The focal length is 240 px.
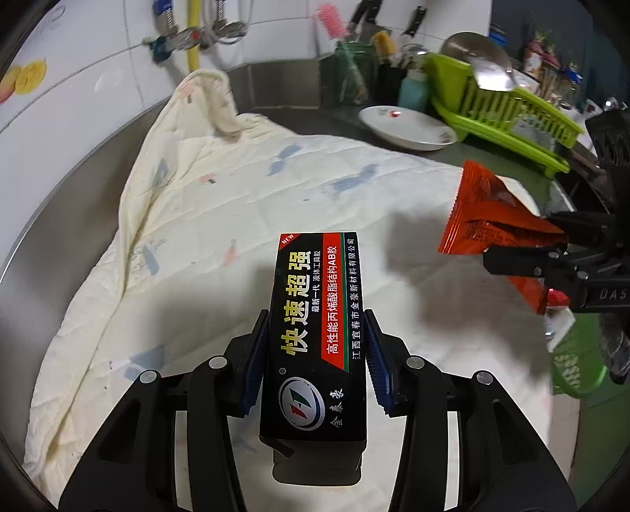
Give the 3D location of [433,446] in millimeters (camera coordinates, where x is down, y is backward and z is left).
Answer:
(46, -39, -28)

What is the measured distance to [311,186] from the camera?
276 mm

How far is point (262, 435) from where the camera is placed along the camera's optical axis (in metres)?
0.074

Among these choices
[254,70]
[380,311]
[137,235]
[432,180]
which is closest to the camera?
[380,311]

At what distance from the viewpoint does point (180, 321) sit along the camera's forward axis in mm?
176

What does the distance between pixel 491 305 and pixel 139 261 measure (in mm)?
358

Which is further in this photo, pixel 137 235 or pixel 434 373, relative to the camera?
pixel 137 235

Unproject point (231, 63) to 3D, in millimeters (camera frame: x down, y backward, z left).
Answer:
(-419, -386, 186)

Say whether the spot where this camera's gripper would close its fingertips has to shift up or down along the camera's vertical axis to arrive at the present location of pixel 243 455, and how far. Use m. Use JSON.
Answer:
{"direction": "down", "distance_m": 0.099}

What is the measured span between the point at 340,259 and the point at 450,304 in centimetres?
12.8

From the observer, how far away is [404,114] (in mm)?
431

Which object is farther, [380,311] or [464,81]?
[464,81]

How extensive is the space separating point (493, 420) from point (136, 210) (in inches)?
12.39

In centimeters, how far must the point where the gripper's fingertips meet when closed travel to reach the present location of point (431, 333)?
10.3

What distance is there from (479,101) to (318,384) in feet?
1.697

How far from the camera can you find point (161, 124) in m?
0.235

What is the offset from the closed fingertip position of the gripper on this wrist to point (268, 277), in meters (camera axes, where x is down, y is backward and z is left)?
(-0.016, -0.073, 0.041)

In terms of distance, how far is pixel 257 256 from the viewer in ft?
0.711

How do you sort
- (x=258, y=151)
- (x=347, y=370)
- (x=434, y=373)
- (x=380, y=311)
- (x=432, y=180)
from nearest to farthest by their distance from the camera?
(x=434, y=373) < (x=347, y=370) < (x=380, y=311) < (x=432, y=180) < (x=258, y=151)

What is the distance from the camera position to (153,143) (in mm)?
228

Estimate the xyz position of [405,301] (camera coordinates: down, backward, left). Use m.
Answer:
(0.039, -0.188, -0.073)

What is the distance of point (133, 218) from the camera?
0.207 meters

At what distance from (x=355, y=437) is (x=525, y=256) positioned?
0.422 ft

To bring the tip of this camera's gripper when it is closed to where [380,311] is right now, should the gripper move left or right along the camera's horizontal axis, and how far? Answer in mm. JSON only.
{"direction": "right", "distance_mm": 50}

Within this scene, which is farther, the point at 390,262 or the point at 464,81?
the point at 464,81

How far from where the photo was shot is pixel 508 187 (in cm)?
27.4

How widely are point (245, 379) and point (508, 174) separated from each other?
0.533 metres
